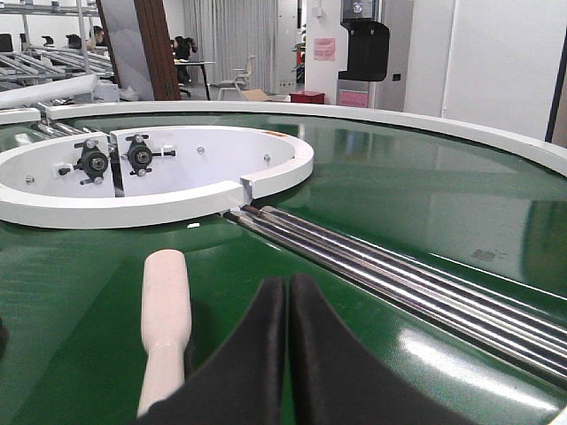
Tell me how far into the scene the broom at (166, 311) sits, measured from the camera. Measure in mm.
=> 339 mm
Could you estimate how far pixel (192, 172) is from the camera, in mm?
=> 1169 mm
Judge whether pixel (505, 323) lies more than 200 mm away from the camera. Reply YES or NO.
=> YES
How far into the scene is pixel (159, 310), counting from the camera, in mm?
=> 341 mm
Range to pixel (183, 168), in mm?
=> 1166 mm
